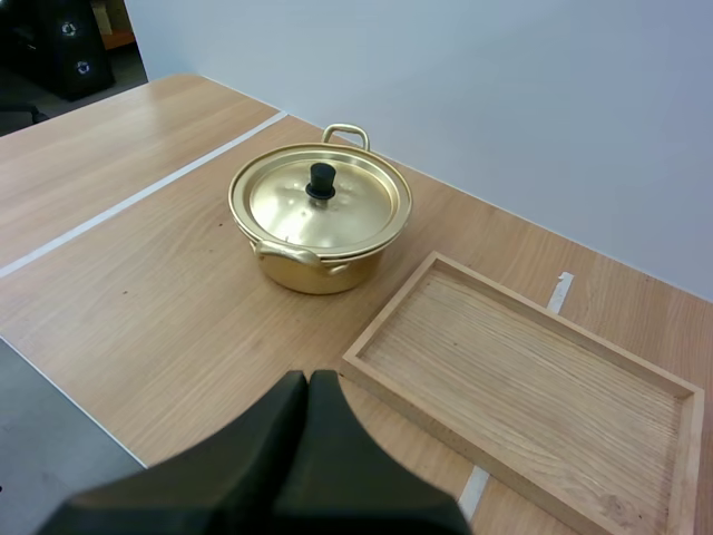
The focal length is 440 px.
[request] depth of the pot at (320, 217)
I need it in centimeters.
[reply] Maybe 38.5 centimeters.
[request] How far off is the wooden tray at (524, 386) from whoever took this picture in centimeters?
[reply] The camera is 36.4 centimeters from the wooden tray at (524, 386).
[request] Out of the spot at pixel (181, 401) and the spot at pixel (135, 217), which is closer in?
[reply] That's the spot at pixel (181, 401).
[request] please estimate depth for the spot at pixel (675, 247)
I need it in centimeters.
[reply] I'd say 45.2 centimeters.
[request] Tell me how far into the scene the spot at pixel (468, 247) sits, measured from the camera. I need it in centimeters.
[reply] Close to 48.8 centimeters.
